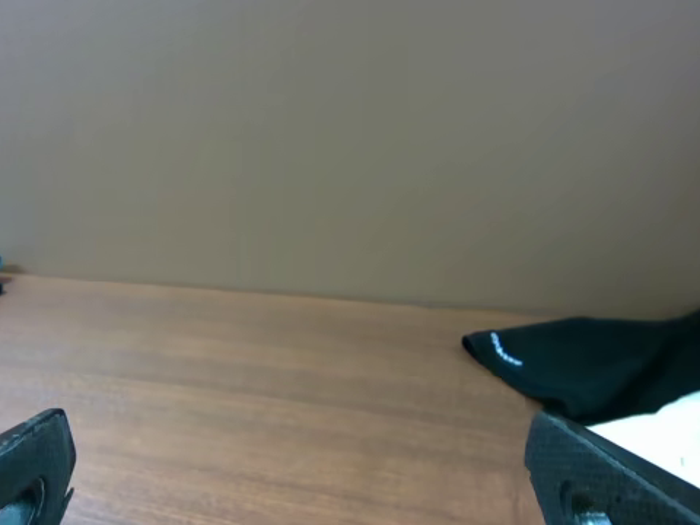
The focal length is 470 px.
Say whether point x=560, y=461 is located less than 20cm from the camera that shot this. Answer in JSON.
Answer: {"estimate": true}
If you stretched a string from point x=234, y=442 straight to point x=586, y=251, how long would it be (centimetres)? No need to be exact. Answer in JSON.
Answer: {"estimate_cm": 46}
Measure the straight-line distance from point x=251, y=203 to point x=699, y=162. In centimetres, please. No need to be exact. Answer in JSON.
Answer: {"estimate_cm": 51}
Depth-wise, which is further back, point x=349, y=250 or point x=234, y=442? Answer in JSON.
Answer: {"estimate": "point x=349, y=250"}
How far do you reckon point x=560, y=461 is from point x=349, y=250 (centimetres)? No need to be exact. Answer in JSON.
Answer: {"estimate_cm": 55}
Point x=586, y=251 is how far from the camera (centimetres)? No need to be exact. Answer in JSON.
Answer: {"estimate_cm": 59}
